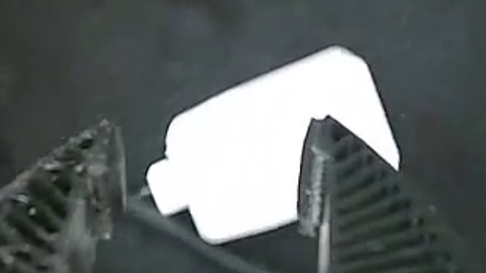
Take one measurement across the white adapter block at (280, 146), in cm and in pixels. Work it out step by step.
Actual span ≈ 6.1 cm
Endpoints: (153, 201), (382, 103)
Apparent span = √((382 - 153)² + (201 - 103)²) = 249 px
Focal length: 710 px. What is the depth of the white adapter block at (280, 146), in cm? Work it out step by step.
Distance = focal length × actual span / apparent span = 710 × 6.1 / 249 = 17.4 cm
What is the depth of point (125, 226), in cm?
18.0
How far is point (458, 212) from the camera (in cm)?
19.0
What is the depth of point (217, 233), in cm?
17.8
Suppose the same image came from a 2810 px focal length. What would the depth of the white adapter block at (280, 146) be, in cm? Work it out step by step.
Distance = focal length × actual span / apparent span = 2810 × 6.1 / 249 = 68.8 cm
